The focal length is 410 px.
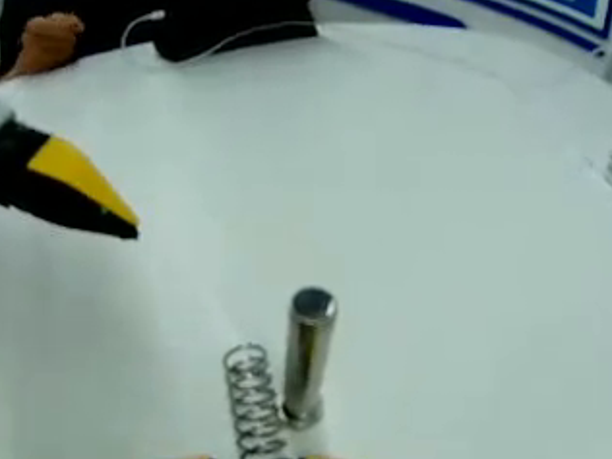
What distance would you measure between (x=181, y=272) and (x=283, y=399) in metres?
0.08

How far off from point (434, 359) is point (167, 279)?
12.1 centimetres

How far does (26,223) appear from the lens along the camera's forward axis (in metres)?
0.20

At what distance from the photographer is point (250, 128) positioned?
29.4cm

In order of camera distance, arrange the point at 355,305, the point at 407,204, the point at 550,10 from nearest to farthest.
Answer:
the point at 355,305 → the point at 407,204 → the point at 550,10

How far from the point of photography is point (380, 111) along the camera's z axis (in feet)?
1.10

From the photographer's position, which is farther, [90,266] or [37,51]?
[37,51]

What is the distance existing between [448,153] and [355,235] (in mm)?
128

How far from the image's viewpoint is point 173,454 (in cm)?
11.5

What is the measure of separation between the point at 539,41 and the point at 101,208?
8.114ft

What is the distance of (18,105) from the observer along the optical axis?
35.5 cm

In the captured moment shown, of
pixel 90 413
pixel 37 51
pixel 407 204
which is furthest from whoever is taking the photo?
pixel 37 51

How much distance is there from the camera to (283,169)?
252 mm

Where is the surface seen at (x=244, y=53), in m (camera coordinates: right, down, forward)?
(-0.070, -0.218, 0.465)

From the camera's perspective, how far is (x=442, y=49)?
56.6 cm

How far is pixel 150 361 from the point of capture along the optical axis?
0.14 m

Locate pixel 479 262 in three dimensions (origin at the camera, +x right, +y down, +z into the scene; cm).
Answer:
(9.0, 1.5, 19.8)

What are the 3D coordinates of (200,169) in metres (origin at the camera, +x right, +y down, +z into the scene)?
(-0.065, -0.038, 0.248)

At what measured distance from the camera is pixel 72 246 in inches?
7.39

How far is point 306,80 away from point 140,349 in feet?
1.04

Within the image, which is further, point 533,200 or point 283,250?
point 533,200

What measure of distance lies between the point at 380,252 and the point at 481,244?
0.06 meters

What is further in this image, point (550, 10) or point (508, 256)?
point (550, 10)
